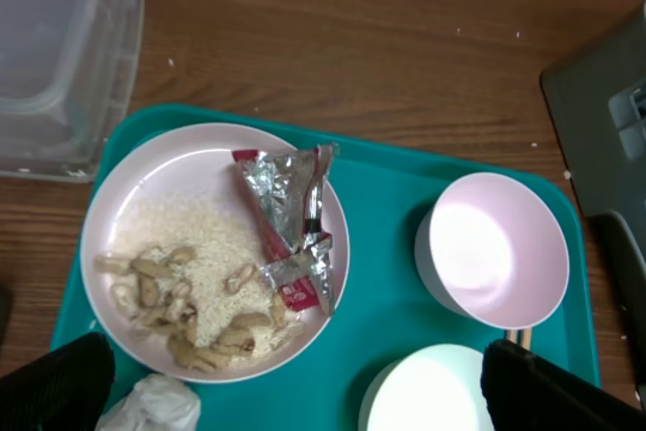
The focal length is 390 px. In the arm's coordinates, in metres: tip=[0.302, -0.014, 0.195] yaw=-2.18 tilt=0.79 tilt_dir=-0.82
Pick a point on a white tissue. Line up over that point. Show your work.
White tissue: at (158, 407)
Where the gripper would land: (243, 345)
Offset right in the image ≈ -0.048 m
Offset up in the image ≈ -0.034 m
Image right, in the arm's axes = (cos(yaw), sin(yaw)) = (cos(-2.18), sin(-2.18)) = (-0.572, -0.820)
Image up, in the arm's axes = (-sin(yaw), cos(yaw)) = (0.820, -0.572)
Move = offset right × image right + offset up × image up = -0.048 × (-0.572, -0.820) + (-0.034) × (0.820, -0.572) = (0.000, 0.059) m
Target = tip + move = (0.302, -0.014) + (0.000, 0.059) = (0.302, 0.045) m
Length of the move = √(0.000² + 0.059²) = 0.059 m
Lined up already (within 0.02 m)? 0.059 ≥ 0.02, so no
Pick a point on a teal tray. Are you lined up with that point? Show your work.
Teal tray: at (389, 180)
Where the gripper would land: (243, 345)
Offset right in the image ≈ 0.122 m
Offset up in the image ≈ 0.139 m
Image right, in the arm's axes = (cos(yaw), sin(yaw)) = (cos(-2.18), sin(-2.18)) = (-0.572, -0.820)
Image up, in the arm's axes = (-sin(yaw), cos(yaw)) = (0.820, -0.572)
Move = offset right × image right + offset up × image up = 0.122 × (-0.572, -0.820) + 0.139 × (0.820, -0.572) = (0.044, -0.180) m
Target = tip + move = (0.302, -0.014) + (0.044, -0.180) = (0.346, -0.194) m
Length of the move = √(0.044² + (-0.180)²) = 0.185 m
Lined up (within 0.02 m)? 0.185 ≥ 0.02, so no
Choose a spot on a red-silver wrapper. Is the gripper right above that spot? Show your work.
Red-silver wrapper: at (286, 177)
Where the gripper would land: (243, 345)
Offset right in the image ≈ 0.023 m
Offset up in the image ≈ 0.115 m
Image right, in the arm's axes = (cos(yaw), sin(yaw)) = (cos(-2.18), sin(-2.18)) = (-0.572, -0.820)
Image up, in the arm's axes = (-sin(yaw), cos(yaw)) = (0.820, -0.572)
Move = offset right × image right + offset up × image up = 0.023 × (-0.572, -0.820) + 0.115 × (0.820, -0.572) = (0.081, -0.085) m
Target = tip + move = (0.302, -0.014) + (0.081, -0.085) = (0.383, -0.099) m
Length of the move = √(0.081² + (-0.085)²) = 0.117 m
Lined up (within 0.02 m)? 0.117 ≥ 0.02, so no
